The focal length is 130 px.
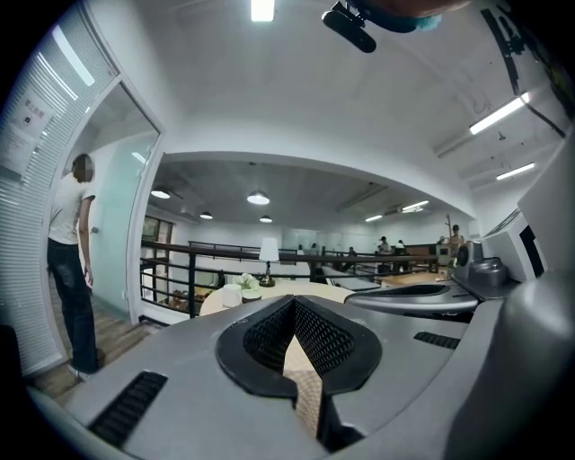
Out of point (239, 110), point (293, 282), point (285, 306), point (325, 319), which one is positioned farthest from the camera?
point (239, 110)

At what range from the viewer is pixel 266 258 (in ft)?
3.22

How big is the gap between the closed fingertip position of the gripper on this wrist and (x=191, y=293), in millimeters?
1639

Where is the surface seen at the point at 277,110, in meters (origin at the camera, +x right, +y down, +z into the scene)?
(-0.191, -1.695, 1.593)

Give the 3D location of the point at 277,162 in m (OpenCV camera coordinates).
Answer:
(-0.168, -0.844, 1.619)

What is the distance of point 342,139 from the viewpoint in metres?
1.66

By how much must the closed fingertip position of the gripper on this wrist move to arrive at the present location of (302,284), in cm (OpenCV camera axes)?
(9.4, 42.6, 100.6)

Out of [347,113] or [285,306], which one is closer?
[285,306]

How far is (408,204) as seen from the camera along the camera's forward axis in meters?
4.42

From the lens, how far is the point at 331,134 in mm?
1645

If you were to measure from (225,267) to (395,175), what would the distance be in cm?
603.4

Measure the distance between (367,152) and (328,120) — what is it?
2.422 feet

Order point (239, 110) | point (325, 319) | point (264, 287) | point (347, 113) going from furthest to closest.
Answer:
point (347, 113) > point (239, 110) > point (264, 287) > point (325, 319)

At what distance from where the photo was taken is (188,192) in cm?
375.9

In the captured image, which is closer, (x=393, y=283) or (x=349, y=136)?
(x=393, y=283)

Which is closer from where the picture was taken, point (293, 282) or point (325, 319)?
point (325, 319)

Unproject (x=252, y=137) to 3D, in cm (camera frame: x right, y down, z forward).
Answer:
(-47.7, -112.8, 147.4)

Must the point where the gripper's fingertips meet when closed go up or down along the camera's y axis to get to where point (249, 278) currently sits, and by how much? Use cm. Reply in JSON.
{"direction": "down", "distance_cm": 27.9}

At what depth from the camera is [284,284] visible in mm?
1077

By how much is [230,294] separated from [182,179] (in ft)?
16.15

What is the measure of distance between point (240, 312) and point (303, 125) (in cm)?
213.5

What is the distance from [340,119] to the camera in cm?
169.4

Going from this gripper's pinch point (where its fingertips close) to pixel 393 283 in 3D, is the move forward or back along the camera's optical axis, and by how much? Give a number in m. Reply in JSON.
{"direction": "forward", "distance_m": 1.060}

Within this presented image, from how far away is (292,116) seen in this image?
1.61m

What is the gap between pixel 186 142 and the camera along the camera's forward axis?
1332 millimetres

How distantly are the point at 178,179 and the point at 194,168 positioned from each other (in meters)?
1.00

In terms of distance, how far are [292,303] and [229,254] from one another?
1367 millimetres
